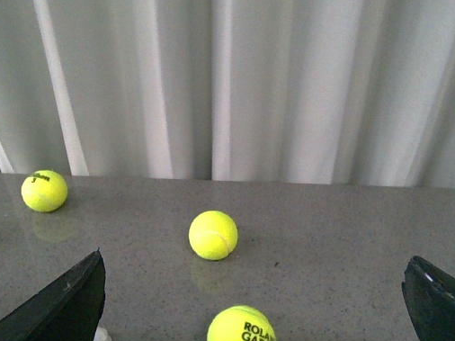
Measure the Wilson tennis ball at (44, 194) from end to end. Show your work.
True size: about 6.9 cm
Edge pixels: (44, 170), (44, 211)
Apparent size = 211 - 170 = 41 px
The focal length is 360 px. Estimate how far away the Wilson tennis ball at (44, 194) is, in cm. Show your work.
Distance from the camera = focal length * true size / apparent size = 360 * 6.9 / 41 = 60.6 cm
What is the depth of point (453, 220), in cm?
60.5
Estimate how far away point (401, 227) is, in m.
0.588
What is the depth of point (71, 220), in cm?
59.2
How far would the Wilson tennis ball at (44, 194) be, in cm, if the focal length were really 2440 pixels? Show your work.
Distance from the camera = focal length * true size / apparent size = 2440 * 6.9 / 41 = 410.6 cm
